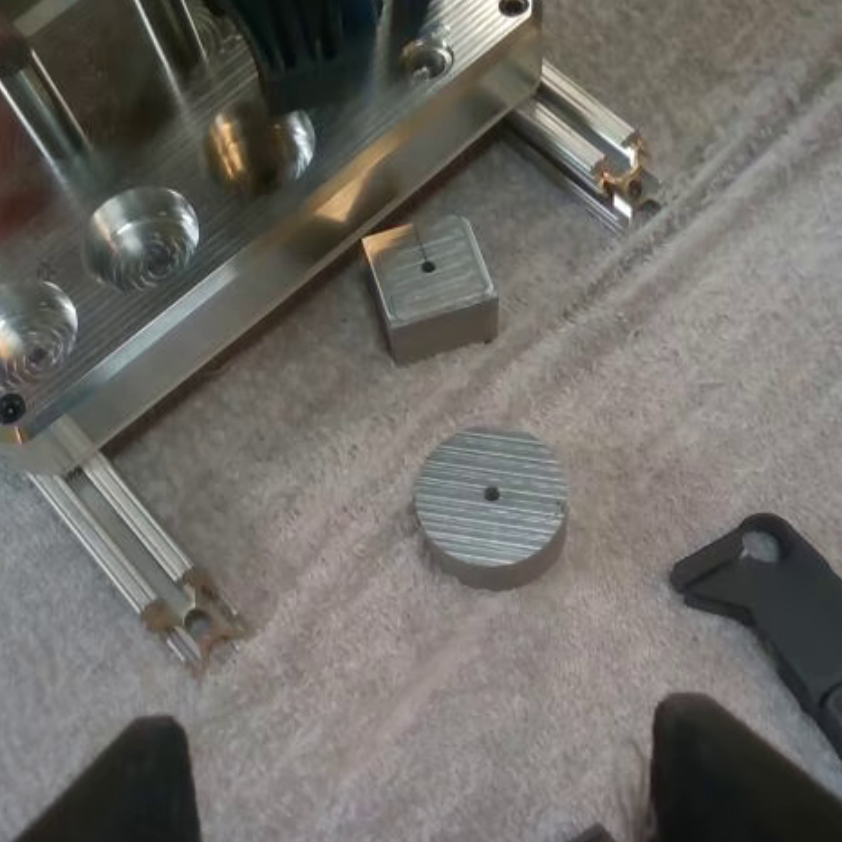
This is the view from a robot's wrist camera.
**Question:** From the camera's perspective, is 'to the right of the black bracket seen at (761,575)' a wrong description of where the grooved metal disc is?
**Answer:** yes

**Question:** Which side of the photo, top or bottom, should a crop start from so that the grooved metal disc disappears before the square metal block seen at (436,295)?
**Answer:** bottom

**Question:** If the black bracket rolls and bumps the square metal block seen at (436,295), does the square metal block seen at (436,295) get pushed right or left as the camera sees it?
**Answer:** left

